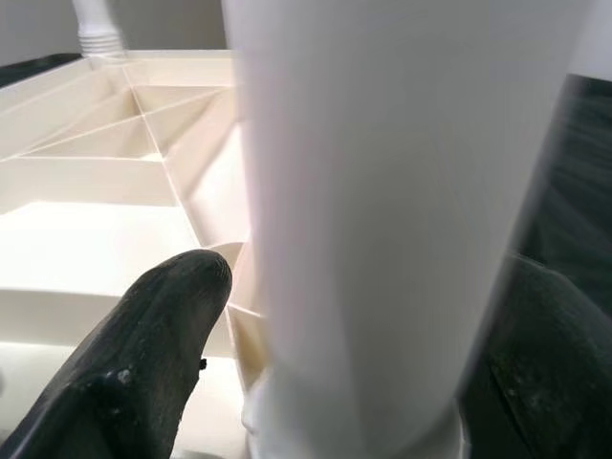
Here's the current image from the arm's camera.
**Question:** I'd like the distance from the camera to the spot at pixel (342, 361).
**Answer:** About 6.5 cm.

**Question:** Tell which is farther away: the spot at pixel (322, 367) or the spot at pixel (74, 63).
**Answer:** The spot at pixel (74, 63).

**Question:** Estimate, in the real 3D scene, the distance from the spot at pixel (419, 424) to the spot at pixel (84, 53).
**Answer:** About 49.2 cm.

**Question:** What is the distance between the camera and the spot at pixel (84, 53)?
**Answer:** About 41.7 cm.

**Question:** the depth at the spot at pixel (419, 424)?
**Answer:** About 6.8 cm.

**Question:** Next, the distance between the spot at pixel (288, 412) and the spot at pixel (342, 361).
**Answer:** About 1.8 cm.

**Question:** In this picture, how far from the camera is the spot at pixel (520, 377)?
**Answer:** About 6.7 cm.

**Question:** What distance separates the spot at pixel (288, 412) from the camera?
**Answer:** About 7.3 cm.

